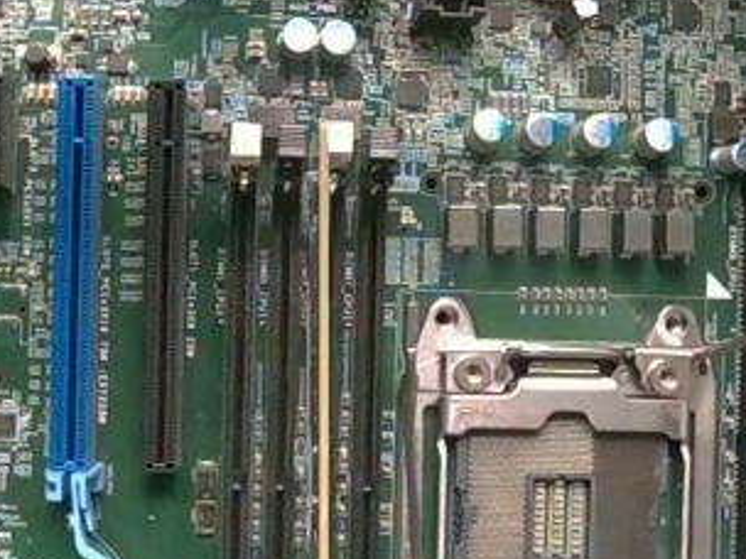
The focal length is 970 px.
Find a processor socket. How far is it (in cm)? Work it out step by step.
Position in the image: (560, 503)
Edges: (414, 496), (715, 508)
Apparent span = √((715 - 414)² + (508 - 496)²) = 301 px
Real span ≈ 7.4 cm
Depth = focal length · real span / apparent span = 970 · 7.4 / 301 = 23.8 cm
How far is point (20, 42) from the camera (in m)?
0.230
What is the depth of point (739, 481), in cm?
23.4
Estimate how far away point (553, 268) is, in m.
0.233
